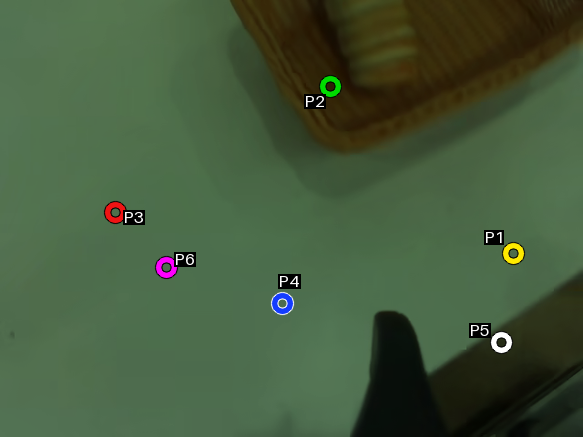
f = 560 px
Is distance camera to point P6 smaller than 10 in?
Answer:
No
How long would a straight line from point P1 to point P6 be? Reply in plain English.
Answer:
Best guess: 11.4 in.
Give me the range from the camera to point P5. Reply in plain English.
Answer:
Its depth is about 53.9 in.
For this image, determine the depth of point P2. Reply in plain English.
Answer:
20.2 in.
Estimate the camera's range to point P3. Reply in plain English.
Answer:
18.7 in.
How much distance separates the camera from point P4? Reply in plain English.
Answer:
Looks like 17.8 in.
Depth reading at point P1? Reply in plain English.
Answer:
It's 18.6 in away.
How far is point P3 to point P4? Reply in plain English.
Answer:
Roughly 6.4 in in a straight line.
